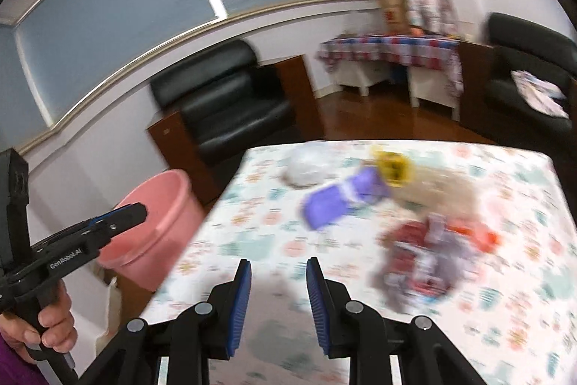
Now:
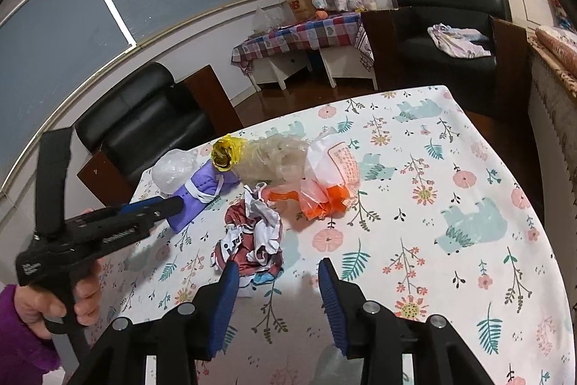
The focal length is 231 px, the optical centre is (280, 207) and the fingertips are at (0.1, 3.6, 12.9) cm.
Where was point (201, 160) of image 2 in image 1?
[339, 160]
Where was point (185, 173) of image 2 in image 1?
[324, 170]
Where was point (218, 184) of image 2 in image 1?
[376, 194]
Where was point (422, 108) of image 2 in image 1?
[533, 174]
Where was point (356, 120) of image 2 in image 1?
[488, 169]
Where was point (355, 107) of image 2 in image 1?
[484, 155]
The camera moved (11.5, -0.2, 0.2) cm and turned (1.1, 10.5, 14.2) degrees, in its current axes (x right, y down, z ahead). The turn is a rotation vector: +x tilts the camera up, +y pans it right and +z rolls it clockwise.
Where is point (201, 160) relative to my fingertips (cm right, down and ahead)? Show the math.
Match in image 1: (339, 160)
Lens distortion: small
Without the rotation = (339, 160) rotated by (-1.1, -10.5, -14.2) degrees = (283, 158)
Shift in x = 283 − 201 = 82 px
Pixels from centre = 283 − 280 = 3 px
Depth = (focal length × move right − pixels from centre × move ahead) / shift = (231 × 11.5 − 3 × 0.2) / 82 = (2656.5 − 0.6) / 82 = 2655.9 / 82 = 32.4 cm
Right of the camera ≈ -11.7 cm
Down from the camera ≈ -7.0 cm
Offset = (right, down, depth) − fingertips = (-11.7, -7.0, 32.4) − (0.1, 3.6, 12.9) = (-11.8, -10.6, 19.5) cm
Between the fingers? no
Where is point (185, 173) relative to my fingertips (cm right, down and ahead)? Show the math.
Match in image 1: (324, 170)
Lens distortion: too large to triangulate
Depth ≈ 27.7 cm
Right of the camera ≈ -12.2 cm
Down from the camera ≈ -4.3 cm
Offset = (right, down, depth) − fingertips = (-12.2, -4.3, 27.7) − (0.1, 3.6, 12.9) = (-12.3, -7.9, 14.8) cm
Between the fingers? no
